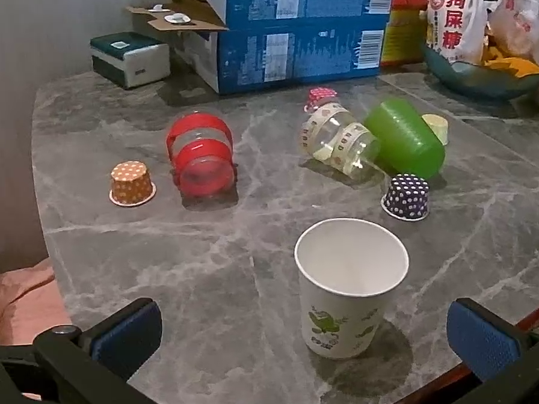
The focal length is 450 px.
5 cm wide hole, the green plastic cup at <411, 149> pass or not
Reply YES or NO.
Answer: NO
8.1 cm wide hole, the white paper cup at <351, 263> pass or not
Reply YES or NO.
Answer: YES
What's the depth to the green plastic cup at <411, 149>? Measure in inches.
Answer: approx. 18.6 in
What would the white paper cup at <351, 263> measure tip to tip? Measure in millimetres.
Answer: approx. 95 mm
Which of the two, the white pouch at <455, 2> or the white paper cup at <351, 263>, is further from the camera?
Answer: the white pouch
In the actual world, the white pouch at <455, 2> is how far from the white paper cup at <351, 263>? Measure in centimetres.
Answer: approx. 56.8 cm
